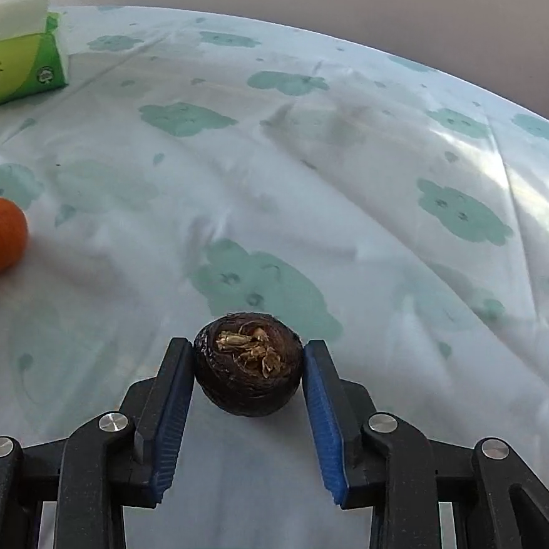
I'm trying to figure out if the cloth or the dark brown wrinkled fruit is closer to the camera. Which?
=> the dark brown wrinkled fruit
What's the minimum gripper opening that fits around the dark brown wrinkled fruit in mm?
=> 32 mm
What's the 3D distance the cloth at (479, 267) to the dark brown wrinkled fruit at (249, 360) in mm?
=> 139 mm
